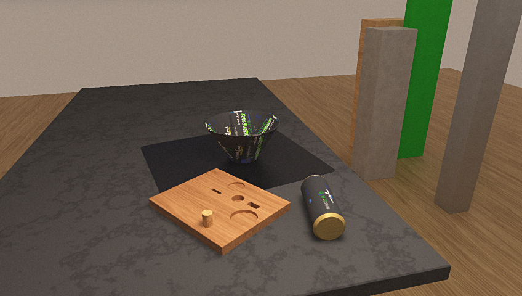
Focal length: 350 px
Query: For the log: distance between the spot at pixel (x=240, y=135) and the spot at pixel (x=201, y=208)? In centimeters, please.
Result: 18.8
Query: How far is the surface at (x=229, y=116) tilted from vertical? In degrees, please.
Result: 30
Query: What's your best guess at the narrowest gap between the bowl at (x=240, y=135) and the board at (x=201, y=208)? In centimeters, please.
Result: 5.3
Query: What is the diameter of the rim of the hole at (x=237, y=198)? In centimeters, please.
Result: 2.4
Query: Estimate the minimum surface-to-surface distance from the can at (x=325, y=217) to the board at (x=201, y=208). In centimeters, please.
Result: 2.5
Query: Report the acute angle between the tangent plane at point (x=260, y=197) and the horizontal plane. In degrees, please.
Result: 0
